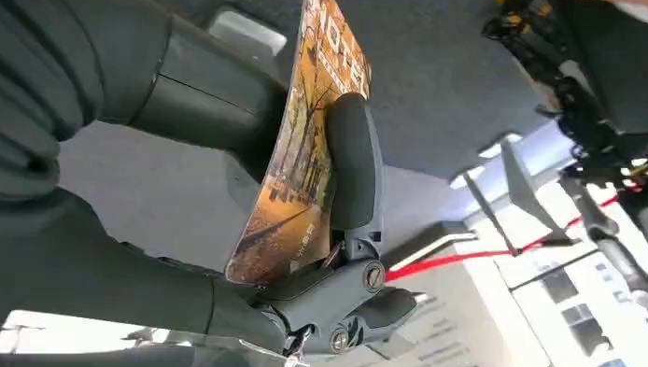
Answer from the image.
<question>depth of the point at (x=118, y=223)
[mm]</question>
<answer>About 2235 millimeters</answer>
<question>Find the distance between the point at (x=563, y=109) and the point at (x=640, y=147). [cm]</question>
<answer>About 36.4 centimeters</answer>
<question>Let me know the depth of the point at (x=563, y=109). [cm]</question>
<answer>About 176.8 centimeters</answer>
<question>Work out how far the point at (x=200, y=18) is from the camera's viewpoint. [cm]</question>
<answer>About 133.2 centimeters</answer>
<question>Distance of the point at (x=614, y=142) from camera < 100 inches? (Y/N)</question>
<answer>Y</answer>
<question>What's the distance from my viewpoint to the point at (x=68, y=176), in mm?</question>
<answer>About 1747 millimeters</answer>
